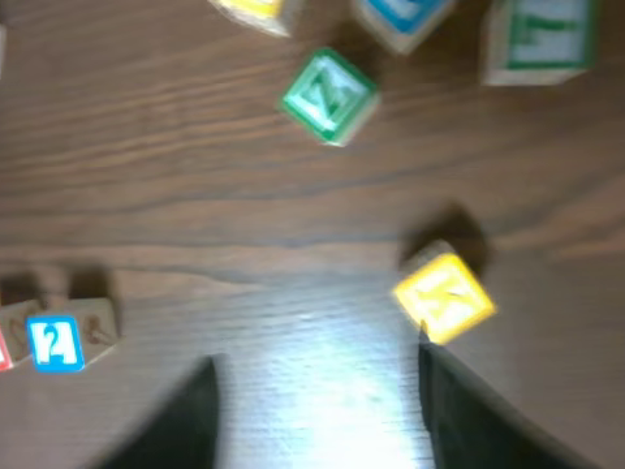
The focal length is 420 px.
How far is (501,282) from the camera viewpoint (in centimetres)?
20.3

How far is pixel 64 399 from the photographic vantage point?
0.850 ft

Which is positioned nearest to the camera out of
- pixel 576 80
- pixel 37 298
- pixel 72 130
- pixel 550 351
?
pixel 576 80

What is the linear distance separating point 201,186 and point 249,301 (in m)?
0.066

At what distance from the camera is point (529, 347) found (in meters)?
0.206

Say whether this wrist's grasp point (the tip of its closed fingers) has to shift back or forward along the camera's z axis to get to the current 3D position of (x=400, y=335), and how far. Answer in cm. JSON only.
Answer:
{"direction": "forward", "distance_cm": 12.1}

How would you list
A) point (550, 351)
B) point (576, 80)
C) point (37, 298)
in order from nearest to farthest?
point (576, 80) < point (550, 351) < point (37, 298)

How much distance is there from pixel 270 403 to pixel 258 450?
1.23 inches

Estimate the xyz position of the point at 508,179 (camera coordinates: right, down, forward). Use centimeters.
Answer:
(9.1, -2.6, 19.5)

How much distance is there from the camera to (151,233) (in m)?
0.230

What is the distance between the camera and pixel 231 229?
22.2 cm

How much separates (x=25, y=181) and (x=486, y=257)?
253mm

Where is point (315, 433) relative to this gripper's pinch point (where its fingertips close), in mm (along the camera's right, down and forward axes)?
(3, 75, 138)

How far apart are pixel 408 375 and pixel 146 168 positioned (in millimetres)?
175

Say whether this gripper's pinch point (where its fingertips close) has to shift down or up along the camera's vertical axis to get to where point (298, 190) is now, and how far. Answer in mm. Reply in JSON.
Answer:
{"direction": "up", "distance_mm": 56}

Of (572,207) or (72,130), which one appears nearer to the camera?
(572,207)

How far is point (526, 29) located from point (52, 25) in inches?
9.02

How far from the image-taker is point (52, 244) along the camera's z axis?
0.242 m

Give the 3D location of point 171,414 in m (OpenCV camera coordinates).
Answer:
(-0.022, 0.029, 0.067)

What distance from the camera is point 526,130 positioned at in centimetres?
19.0

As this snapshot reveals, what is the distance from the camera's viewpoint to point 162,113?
218 millimetres

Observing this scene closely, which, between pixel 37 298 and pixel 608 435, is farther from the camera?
pixel 37 298

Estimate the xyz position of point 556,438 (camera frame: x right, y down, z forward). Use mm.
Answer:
(122, 102, 211)

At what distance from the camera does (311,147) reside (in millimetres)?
208

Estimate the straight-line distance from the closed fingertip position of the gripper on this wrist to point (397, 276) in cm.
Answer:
12.4

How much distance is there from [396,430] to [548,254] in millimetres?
119

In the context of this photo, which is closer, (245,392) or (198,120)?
(198,120)
